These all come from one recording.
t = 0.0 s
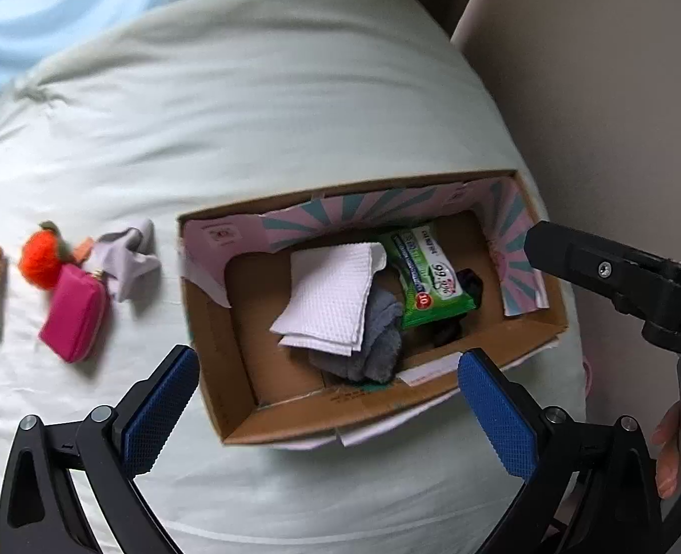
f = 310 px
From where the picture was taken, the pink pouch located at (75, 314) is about nine inches away.
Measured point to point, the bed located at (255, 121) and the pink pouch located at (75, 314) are twelve inches apart.
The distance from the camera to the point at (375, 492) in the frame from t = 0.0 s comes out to eleven inches.
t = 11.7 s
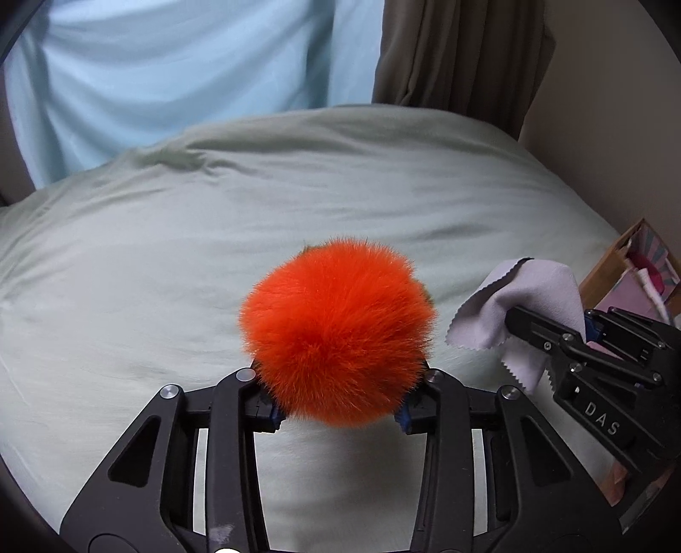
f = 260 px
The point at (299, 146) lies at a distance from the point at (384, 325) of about fourteen inches.
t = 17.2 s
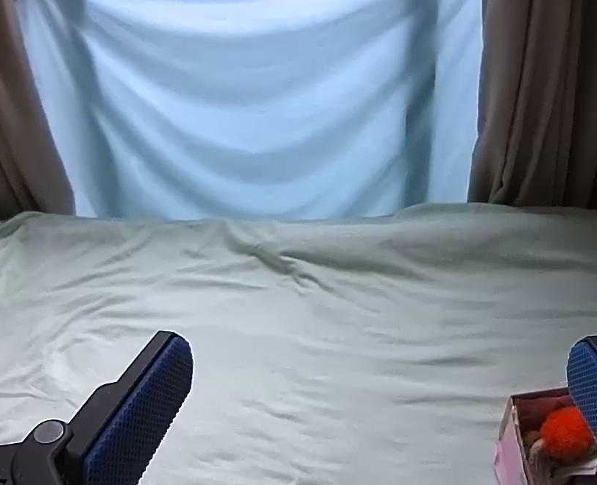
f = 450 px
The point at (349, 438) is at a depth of twenty-four inches.
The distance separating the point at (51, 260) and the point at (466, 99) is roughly forty-four inches.
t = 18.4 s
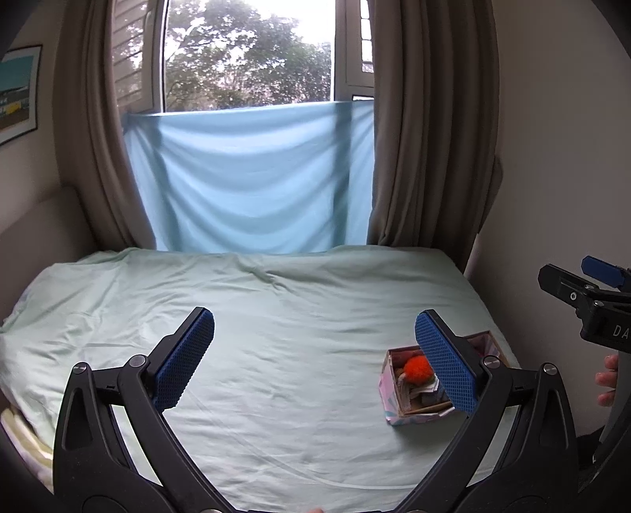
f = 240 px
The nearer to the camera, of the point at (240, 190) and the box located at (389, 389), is the box located at (389, 389).
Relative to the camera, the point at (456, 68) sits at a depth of twenty-six inches.
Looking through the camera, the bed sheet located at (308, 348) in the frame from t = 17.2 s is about twenty-nine inches away.
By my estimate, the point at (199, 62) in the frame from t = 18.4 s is thirty-two inches from the camera.
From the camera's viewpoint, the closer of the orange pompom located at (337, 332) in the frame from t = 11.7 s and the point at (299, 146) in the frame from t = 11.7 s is the orange pompom located at (337, 332) in the frame from t = 11.7 s.
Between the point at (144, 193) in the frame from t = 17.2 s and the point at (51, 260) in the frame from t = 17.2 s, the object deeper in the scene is the point at (144, 193) in the frame from t = 17.2 s.
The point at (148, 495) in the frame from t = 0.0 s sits nine inches from the camera.
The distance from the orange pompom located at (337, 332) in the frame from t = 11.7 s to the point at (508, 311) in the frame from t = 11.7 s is five inches.
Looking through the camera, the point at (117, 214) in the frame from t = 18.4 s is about thirty-seven inches away.
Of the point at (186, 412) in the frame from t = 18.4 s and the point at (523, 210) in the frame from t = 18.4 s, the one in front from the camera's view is the point at (186, 412) in the frame from t = 18.4 s.
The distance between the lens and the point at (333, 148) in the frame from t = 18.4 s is forty-one inches.
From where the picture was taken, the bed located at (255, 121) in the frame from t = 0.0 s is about thirteen inches away.
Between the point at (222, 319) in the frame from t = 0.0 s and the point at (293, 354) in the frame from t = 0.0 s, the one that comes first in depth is the point at (222, 319) in the frame from t = 0.0 s.
